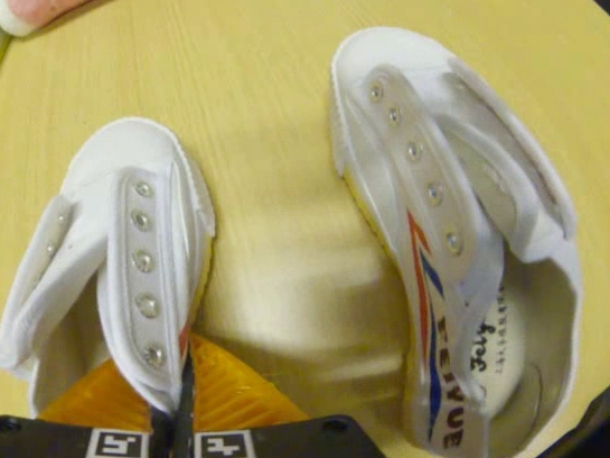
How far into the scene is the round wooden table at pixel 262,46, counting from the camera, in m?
approximately 0.225 metres

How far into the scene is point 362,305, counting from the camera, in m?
approximately 0.167 metres

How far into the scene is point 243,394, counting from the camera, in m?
approximately 0.107 metres

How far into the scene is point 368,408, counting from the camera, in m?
approximately 0.150 metres

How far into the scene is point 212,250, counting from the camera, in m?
approximately 0.183 metres

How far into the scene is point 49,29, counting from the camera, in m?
approximately 0.255 metres

